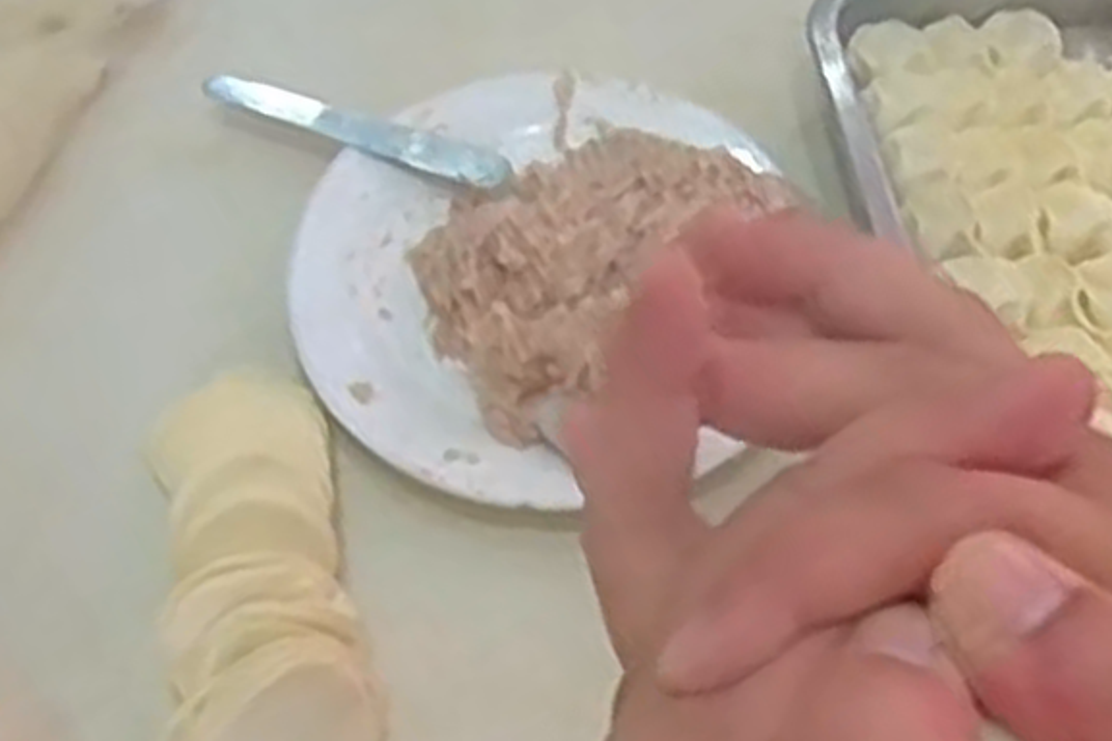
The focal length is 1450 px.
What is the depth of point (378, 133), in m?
0.675
